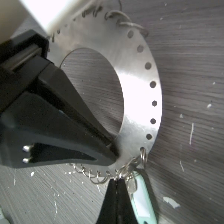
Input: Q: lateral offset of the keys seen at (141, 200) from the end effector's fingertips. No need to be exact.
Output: 2 centimetres right
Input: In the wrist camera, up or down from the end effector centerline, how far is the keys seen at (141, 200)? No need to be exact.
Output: 3 centimetres down
